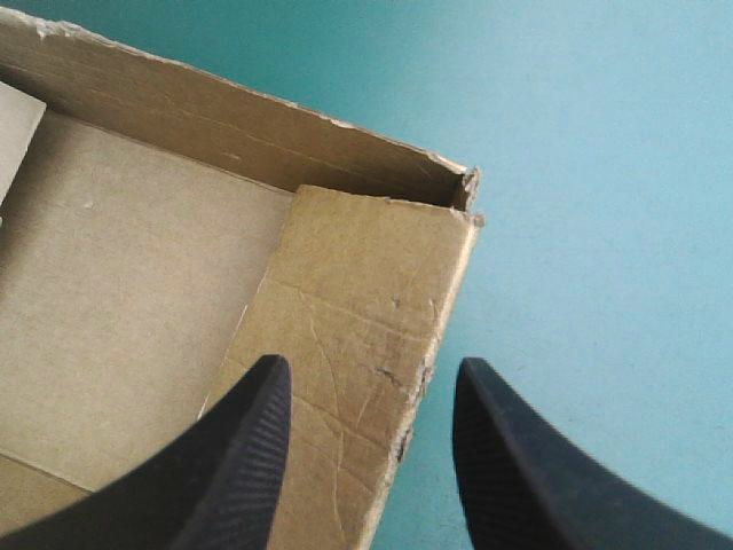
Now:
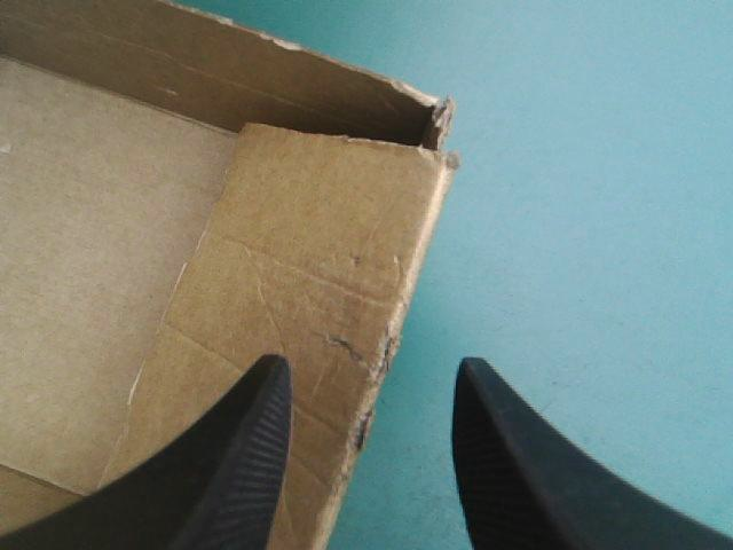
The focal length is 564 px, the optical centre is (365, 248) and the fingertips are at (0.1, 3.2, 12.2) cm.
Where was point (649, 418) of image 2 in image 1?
[659, 454]
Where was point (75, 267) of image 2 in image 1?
[145, 308]
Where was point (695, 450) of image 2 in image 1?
[702, 485]
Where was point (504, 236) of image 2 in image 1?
[525, 284]
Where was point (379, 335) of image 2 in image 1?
[416, 365]
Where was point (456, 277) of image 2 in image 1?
[482, 320]
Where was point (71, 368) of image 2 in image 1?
[139, 398]
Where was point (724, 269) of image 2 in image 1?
[727, 316]
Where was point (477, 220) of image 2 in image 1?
[500, 269]
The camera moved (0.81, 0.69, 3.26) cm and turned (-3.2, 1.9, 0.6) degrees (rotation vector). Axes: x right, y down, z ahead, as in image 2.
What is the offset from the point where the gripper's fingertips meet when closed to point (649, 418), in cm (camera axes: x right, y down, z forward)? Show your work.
In image 1: (659, 454)
Lens distortion: small
Without the rotation = (659, 454) rotated by (3.2, -1.9, -0.6) degrees = (632, 413)
Shift in x = 632 - 649 = -17 px
Pixels from centre = 632 - 365 = 267 px
Depth = (focal length · move right - pixels from centre · move ahead) / shift = (564 · 0.81 - 267 · 3.26) / (-17) = (456.84 - 870.42) / (-17) = -413.58 / (-17) = 24.3 cm
Right of the camera ≈ 12.1 cm
Down from the camera ≈ 7.2 cm
Offset = (right, down, depth) - fingertips = (12.1, 7.2, 24.3) - (0.1, 3.2, 12.2) = (12.0, 4.0, 12.1) cm
Would closing now pinch that exact spot? no
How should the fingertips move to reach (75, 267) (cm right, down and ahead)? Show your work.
In image 1: (145, 308)
Lens distortion: small
Without the rotation = (145, 308) rotated by (3.2, -1.9, -0.6) degrees = (125, 279)
Shift in x = 125 - 75 = 50 px
Pixels from centre = 125 - 365 = -240 px
Depth = (focal length · move right - pixels from centre · move ahead) / shift = (564 · 0.81 - (-240) · 3.26) / 50 = (456.84 - (-782.4)) / 50 = 1239.24 / 50 = 24.8 cm
Right of the camera ≈ -12.6 cm
Down from the camera ≈ 0.8 cm
Offset = (right, down, depth) - fingertips = (-12.6, 0.8, 24.8) - (0.1, 3.2, 12.2) = (-12.7, -2.4, 12.6) cm
Would closing now pinch that exact spot? no
